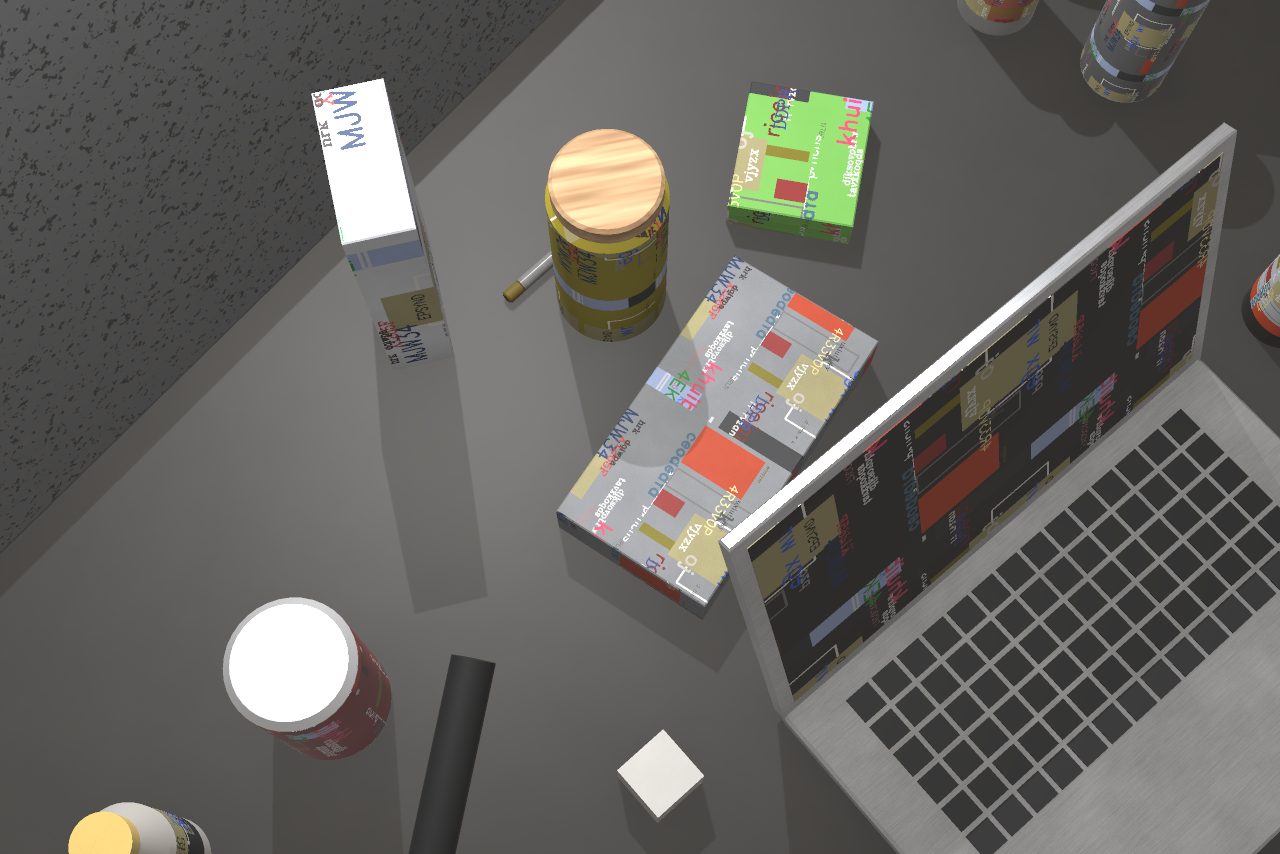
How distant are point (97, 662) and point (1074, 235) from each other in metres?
0.627

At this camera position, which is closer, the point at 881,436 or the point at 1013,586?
the point at 881,436

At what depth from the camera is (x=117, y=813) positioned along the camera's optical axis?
797mm

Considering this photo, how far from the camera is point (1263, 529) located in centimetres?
93.2

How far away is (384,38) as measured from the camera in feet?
4.688

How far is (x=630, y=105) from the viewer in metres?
1.031

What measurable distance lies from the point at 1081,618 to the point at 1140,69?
335 mm

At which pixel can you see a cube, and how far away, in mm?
(660, 775), 869 mm

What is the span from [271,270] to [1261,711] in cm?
99.3

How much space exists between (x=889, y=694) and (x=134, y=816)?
1.309ft

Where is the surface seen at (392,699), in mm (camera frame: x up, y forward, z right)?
(-152, 914, -138)

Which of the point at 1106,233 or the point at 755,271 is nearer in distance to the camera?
the point at 1106,233

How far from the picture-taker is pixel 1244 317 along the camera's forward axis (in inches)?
38.71

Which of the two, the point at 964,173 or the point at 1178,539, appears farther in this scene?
the point at 964,173

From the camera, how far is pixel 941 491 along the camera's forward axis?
842mm

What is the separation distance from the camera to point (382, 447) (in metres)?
0.960

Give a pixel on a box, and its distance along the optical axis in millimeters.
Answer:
[799, 162], 990 millimeters

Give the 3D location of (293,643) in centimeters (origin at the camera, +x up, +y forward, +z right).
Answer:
(-10.6, 80.1, -16.9)

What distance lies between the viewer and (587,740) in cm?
90.7
